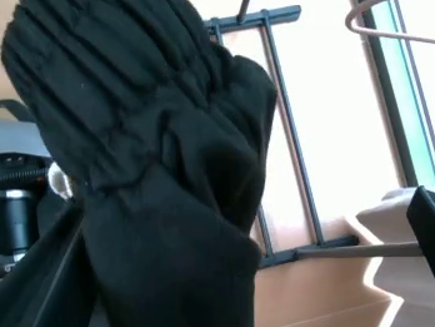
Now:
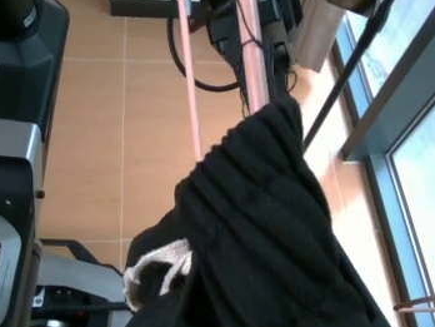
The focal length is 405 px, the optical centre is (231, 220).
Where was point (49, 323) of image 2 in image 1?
[8, 194]
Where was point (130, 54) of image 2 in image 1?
out of view
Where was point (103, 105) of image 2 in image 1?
out of view
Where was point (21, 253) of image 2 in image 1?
out of view
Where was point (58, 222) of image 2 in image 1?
out of view
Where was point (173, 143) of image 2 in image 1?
out of view
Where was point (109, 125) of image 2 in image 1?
out of view
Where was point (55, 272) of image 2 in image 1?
out of view
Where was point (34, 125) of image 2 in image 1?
out of view
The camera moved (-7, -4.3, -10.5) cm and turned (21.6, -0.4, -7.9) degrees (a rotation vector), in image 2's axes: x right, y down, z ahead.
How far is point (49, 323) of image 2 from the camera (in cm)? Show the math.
Same point in image 1: (8, 194)
Lens distortion: small
Corrected for the turn = (8, 194) rotated by (-21.6, 0.4, 7.9) degrees = (-1, 318)
Parallax in x = -1 - 49 = -50 px
Pixels from centre = -1 - 231 = -232 px
Depth = (focal length * move right - pixels from centre * move ahead) / parallax = (405 * (-7) - (-232) * (-10.5)) / (-50) = (-2835 - 2436) / (-50) = -5271 / (-50) = 105.4 cm
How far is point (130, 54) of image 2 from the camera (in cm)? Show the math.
Same point in image 1: out of view, so can't triangulate
Depth ~ 177.3 cm
